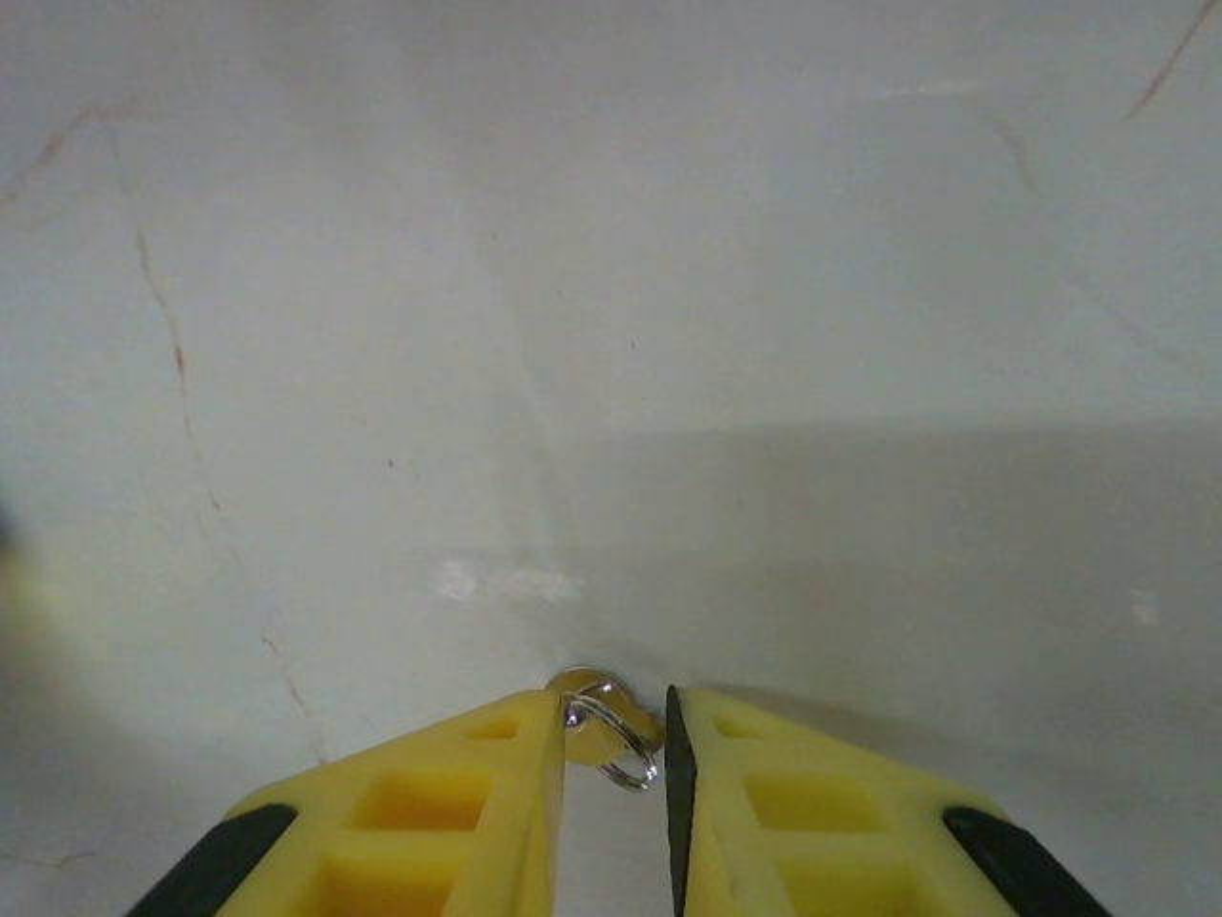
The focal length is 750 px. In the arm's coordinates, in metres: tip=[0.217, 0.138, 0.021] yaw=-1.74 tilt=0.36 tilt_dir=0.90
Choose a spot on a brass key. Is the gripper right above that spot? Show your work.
Brass key: pixel (596, 703)
Going straight down, the gripper lands at: (638, 687)
Error right in the picture ≈ -0.006 m
Error up in the picture ≈ -0.003 m
Picture right, in the arm's axes = (cos(yaw), sin(yaw)) = (cos(-1.74), sin(-1.74)) = (-0.168, -0.986)
Picture up, in the arm's axes = (-sin(yaw), cos(yaw)) = (0.986, -0.168)
Move = error right · picture right + error up · picture up = -0.006 · (-0.168, -0.986) + (-0.003) · (0.986, -0.168) = (-0.002, 0.006) m
Target = tip + move = (0.217, 0.138) + (-0.002, 0.006) = (0.215, 0.144) m
Length of the move = √((-0.002)² + 0.006²) = 0.006 m
Lined up (within 0.02 m)? 0.006 < 0.02, so yes
